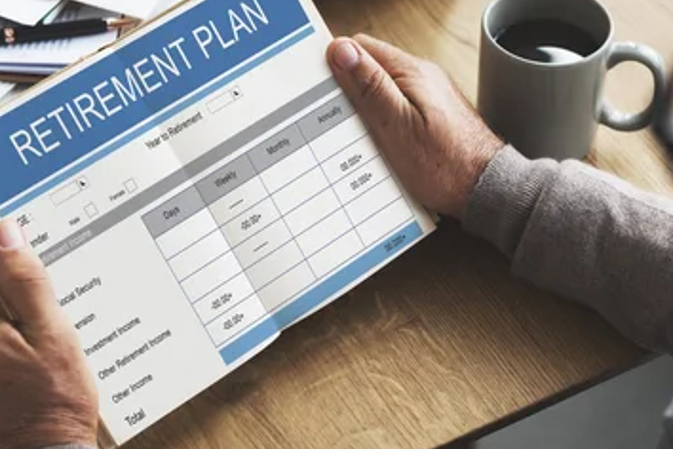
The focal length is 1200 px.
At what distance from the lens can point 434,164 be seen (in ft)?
2.96

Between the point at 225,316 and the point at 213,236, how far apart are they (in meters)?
0.06

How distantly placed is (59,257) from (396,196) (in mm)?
256

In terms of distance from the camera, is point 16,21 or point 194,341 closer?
point 194,341

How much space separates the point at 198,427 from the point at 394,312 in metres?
0.17

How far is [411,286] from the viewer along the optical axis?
0.91 meters

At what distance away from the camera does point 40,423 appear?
0.77 m

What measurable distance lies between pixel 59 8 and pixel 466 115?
361 mm

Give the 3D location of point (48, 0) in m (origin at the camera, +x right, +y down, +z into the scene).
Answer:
(-0.24, -0.19, 1.01)

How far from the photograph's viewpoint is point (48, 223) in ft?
2.67

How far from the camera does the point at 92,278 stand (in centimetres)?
82

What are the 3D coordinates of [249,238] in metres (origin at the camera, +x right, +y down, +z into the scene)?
(-0.06, 0.01, 0.86)

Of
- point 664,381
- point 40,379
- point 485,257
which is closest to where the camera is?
point 40,379

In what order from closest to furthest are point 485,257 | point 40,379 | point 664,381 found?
point 40,379 → point 485,257 → point 664,381

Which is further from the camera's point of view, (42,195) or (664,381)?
(664,381)

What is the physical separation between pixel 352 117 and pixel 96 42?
0.24 m

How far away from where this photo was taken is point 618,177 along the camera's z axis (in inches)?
37.5

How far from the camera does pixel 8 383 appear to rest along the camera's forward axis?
78 centimetres

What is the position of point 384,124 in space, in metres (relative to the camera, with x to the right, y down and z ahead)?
(0.04, -0.07, 0.91)

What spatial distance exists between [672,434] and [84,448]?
0.64 meters

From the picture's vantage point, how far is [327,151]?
0.89m

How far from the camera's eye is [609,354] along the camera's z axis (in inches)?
34.5
